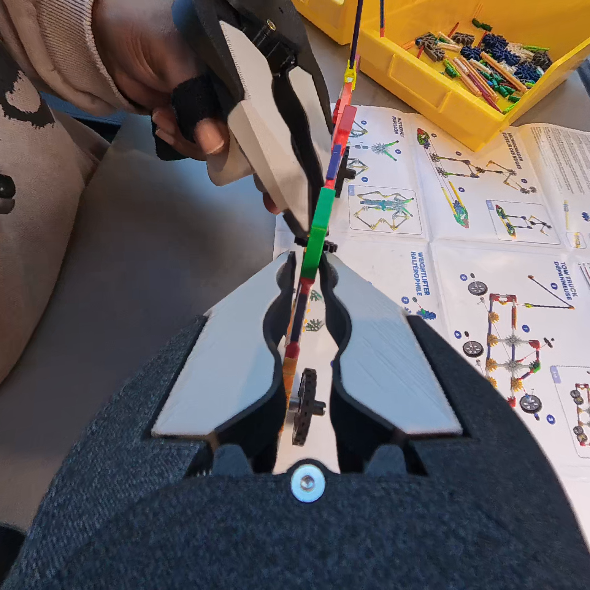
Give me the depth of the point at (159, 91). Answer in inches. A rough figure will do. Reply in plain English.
That's 8 in.

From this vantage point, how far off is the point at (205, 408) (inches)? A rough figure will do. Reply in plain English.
About 3 in.

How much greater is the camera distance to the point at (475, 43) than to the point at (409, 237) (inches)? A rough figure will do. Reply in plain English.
The point at (475, 43) is farther by 6 in.

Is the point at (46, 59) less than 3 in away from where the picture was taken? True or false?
false

